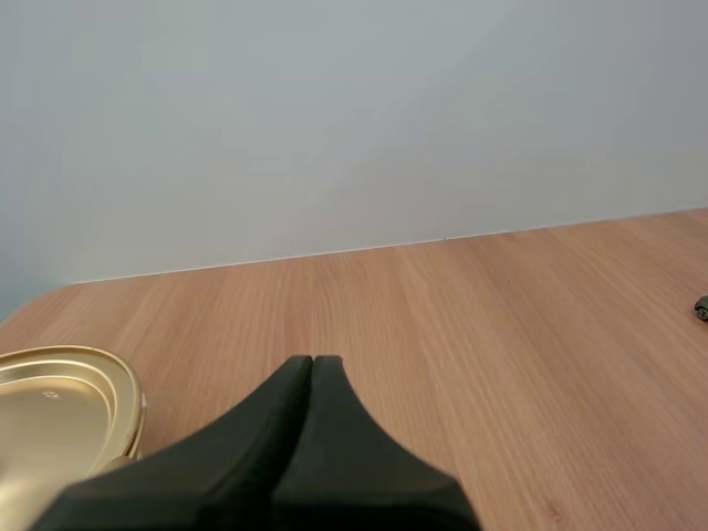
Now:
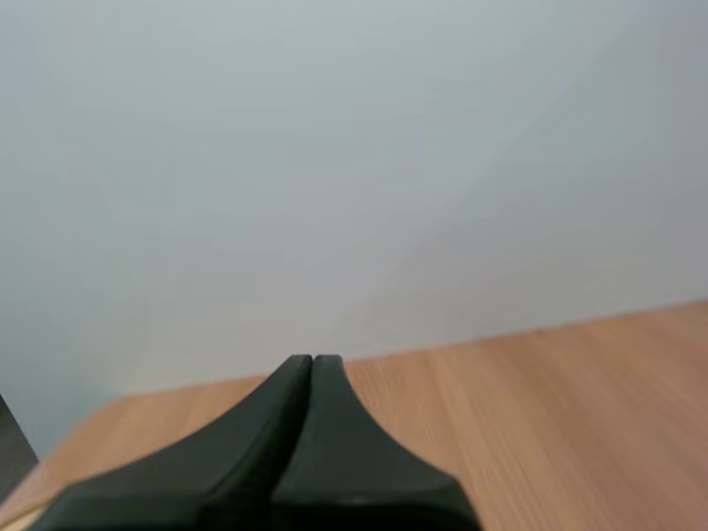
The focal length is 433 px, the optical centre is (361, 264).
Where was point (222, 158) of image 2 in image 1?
[185, 59]
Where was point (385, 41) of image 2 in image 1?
out of view
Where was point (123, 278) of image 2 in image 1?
[75, 191]
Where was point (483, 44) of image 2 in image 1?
out of view
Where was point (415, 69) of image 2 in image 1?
out of view
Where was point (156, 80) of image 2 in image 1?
out of view
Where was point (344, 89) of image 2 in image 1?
out of view
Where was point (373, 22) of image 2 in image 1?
out of view
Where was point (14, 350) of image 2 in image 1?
out of view
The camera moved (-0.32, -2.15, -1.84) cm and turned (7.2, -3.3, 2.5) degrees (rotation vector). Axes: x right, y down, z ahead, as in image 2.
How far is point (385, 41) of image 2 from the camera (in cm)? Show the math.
Match in image 1: out of view, so can't triangulate
Depth by eye ≈ 39.5 cm
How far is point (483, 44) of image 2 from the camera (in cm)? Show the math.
Match in image 1: out of view, so can't triangulate
Depth by eye ≈ 39.7 cm
